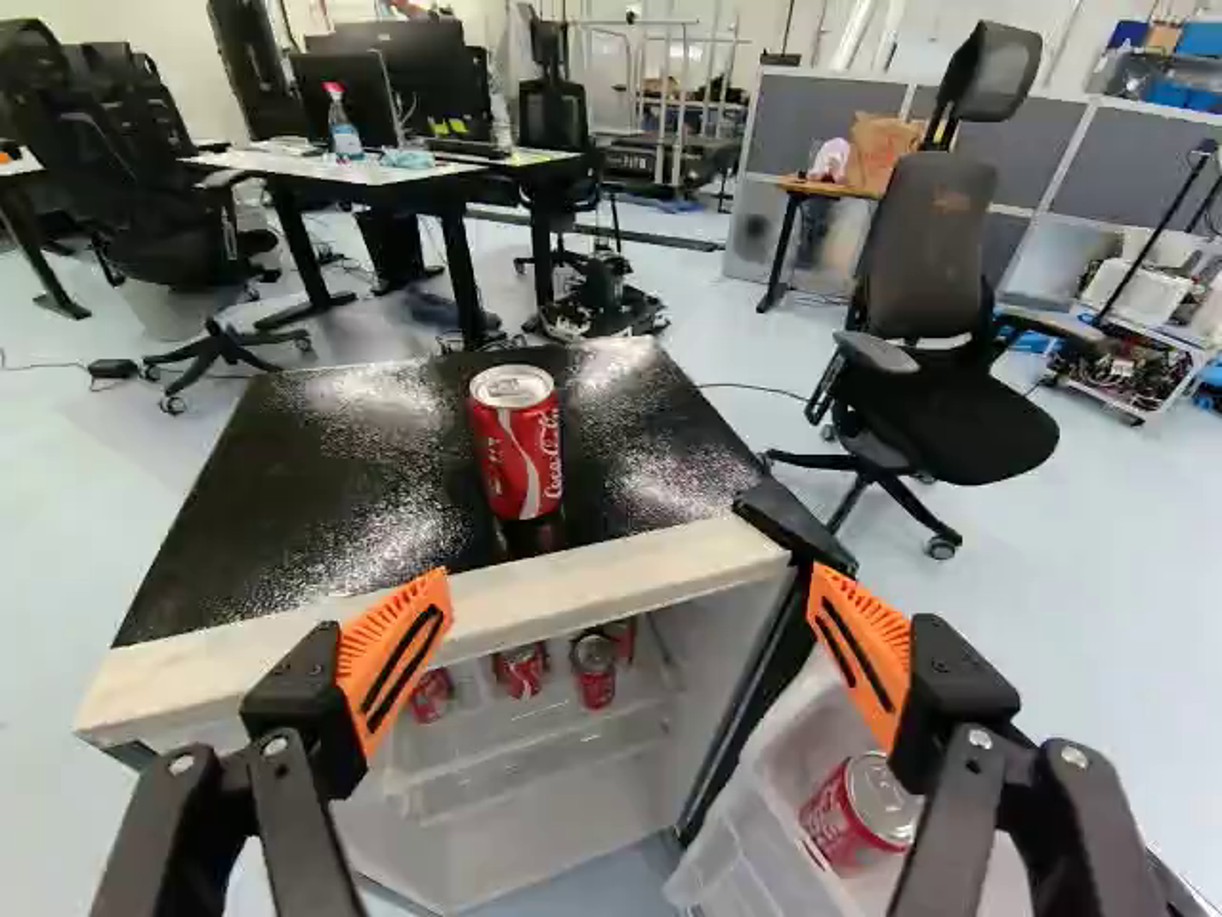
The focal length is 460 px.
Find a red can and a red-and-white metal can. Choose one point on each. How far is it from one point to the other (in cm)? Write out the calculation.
Red can: pixel (520, 667), depth: about 56.9 cm
Red-and-white metal can: pixel (592, 654), depth: about 58.1 cm
Gap across the image: about 9.1 cm
Depth gap = 58.1 - 56.9 = 1.2 cm
Total distance = sqrt(gap across the image^2 + depth gap^2) = sqrt(9.1^2 + 1.2^2) = 9.2 cm
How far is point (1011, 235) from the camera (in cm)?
256.9
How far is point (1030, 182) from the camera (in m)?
2.427
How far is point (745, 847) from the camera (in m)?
0.419
